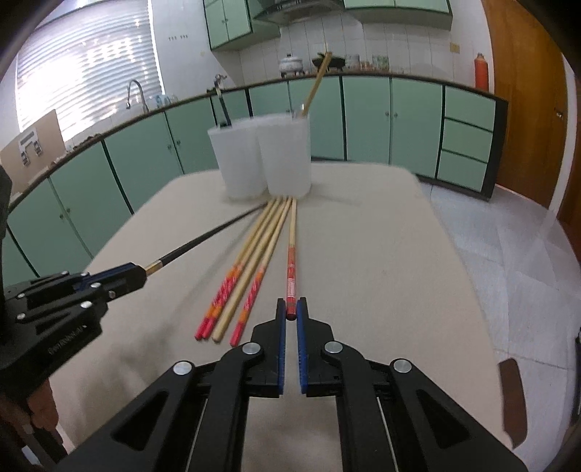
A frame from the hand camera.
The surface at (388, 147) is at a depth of 140.3 cm.
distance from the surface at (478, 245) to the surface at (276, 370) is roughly 126.7 cm
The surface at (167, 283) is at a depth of 23.2 cm.
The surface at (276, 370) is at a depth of 6.8 cm.
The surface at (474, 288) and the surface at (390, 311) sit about 10.3 cm from each other.
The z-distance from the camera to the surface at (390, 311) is 17.2 cm.
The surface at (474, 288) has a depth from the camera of 16.7 cm.
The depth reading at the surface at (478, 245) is 86.2 cm.
